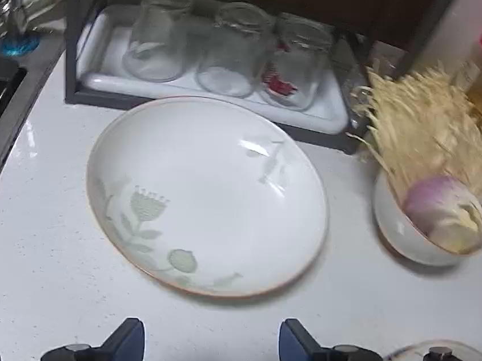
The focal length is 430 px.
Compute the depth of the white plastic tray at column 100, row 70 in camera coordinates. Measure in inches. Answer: 15.5 in
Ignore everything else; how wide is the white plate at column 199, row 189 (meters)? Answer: 0.184 m
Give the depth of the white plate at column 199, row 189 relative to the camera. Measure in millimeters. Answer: 348 mm
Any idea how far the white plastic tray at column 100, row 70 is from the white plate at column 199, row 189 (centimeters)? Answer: 16.7 cm
